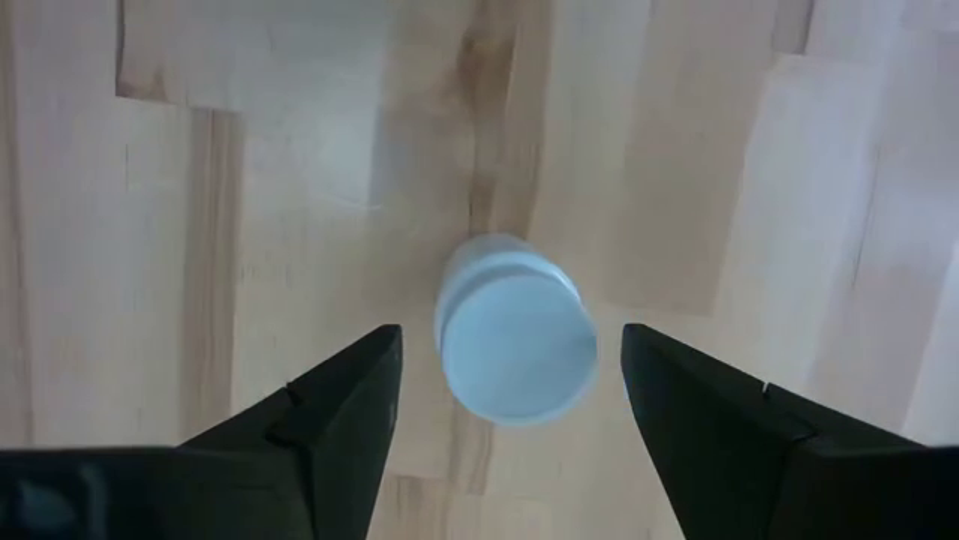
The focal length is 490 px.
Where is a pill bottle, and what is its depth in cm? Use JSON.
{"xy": [513, 347], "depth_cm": 10.8}
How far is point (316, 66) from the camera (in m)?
0.163
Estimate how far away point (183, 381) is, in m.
0.179
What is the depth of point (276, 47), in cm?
16.2
